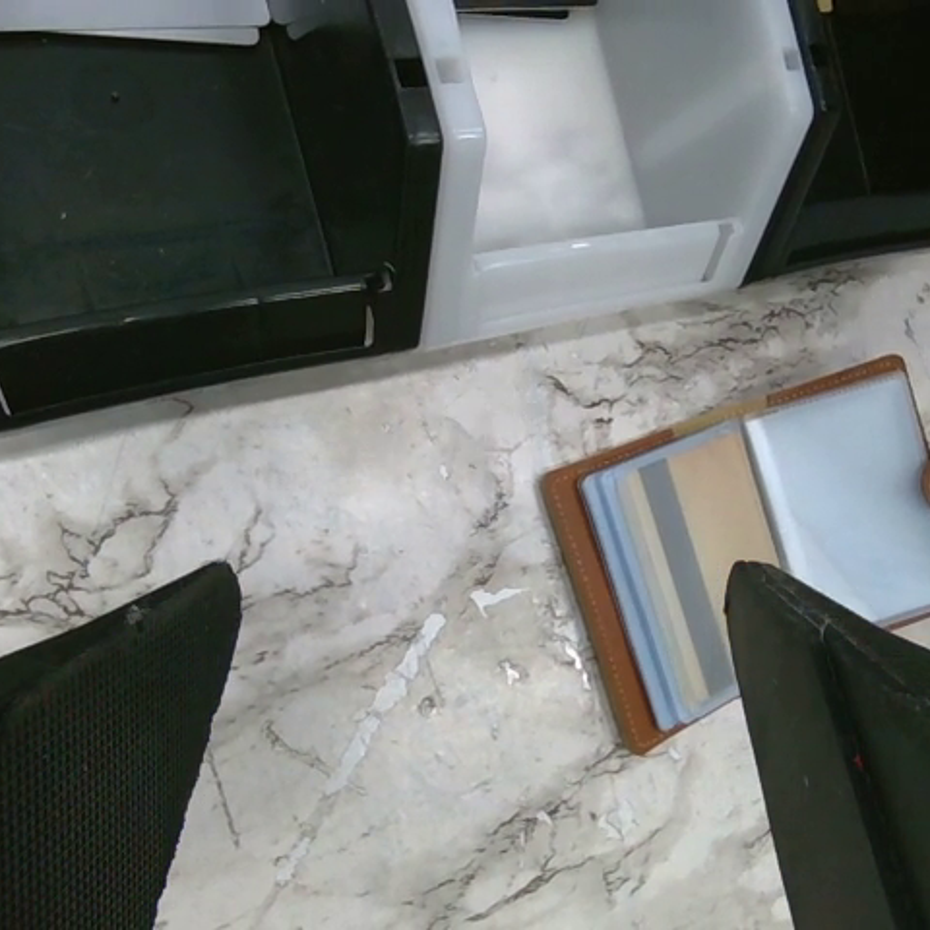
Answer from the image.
Moving straight along its axis, the tool tip reaches the level of the black-white-black tray at (402, 194) after 9.9 cm.
Seen from the wrist camera, the black-white-black tray at (402, 194) is offset from the fingertips by 2.1 cm left.
